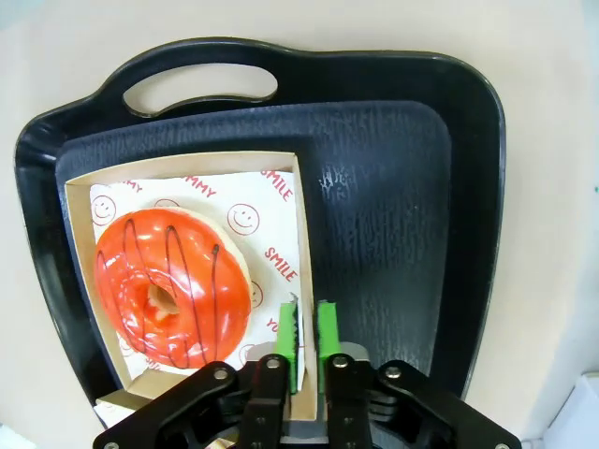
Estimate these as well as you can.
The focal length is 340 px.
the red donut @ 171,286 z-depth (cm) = 14.7
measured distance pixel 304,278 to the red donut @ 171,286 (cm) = 6.2
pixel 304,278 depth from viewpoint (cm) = 15.9
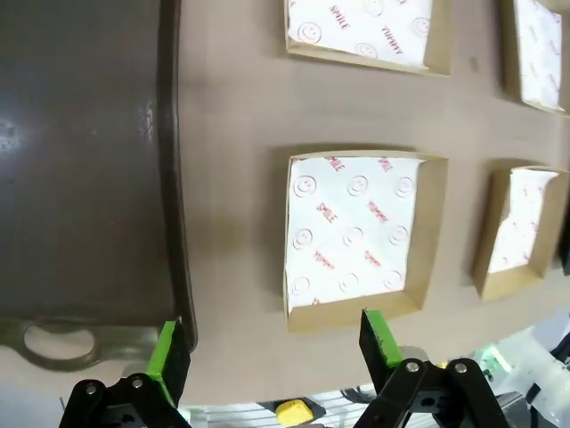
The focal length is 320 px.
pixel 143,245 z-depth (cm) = 23.6
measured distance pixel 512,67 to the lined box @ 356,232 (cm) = 22.8
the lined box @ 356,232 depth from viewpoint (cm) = 27.0
